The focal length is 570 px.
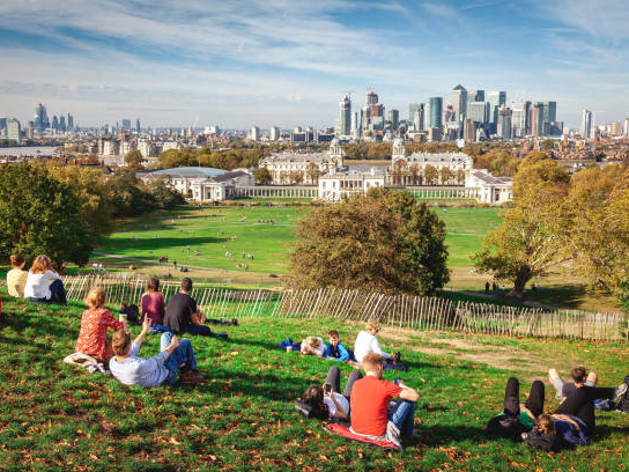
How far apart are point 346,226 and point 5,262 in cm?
2104

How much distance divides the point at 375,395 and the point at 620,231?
3081 cm

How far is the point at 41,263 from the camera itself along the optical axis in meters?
11.9

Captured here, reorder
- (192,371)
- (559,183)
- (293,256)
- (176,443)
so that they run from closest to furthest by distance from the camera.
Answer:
(176,443) → (192,371) → (293,256) → (559,183)

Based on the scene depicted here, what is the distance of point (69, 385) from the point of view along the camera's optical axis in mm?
8326

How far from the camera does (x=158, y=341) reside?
36.0ft

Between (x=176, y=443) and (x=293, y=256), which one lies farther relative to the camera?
(x=293, y=256)

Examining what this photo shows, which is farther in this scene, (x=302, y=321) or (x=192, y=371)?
(x=302, y=321)

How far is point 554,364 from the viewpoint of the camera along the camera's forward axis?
14.6m

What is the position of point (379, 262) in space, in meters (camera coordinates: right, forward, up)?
(2.84, 24.86, -1.14)

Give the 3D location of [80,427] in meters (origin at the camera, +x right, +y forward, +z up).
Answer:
(-2.99, 7.20, -2.44)

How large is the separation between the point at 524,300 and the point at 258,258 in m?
24.6

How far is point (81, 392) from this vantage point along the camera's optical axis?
811cm

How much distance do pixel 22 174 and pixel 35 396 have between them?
30.9m

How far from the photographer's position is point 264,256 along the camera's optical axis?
53165mm

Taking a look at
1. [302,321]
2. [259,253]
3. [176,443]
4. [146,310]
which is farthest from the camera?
[259,253]

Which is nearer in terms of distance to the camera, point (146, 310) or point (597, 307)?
point (146, 310)

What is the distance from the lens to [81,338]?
29.4 ft

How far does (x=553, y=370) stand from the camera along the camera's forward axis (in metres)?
10.0

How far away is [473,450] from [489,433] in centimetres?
67

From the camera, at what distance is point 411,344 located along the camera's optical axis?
611 inches

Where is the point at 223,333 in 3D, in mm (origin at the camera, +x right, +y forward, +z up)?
(-1973, 12321, -2124)

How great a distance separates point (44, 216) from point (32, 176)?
4.33 m
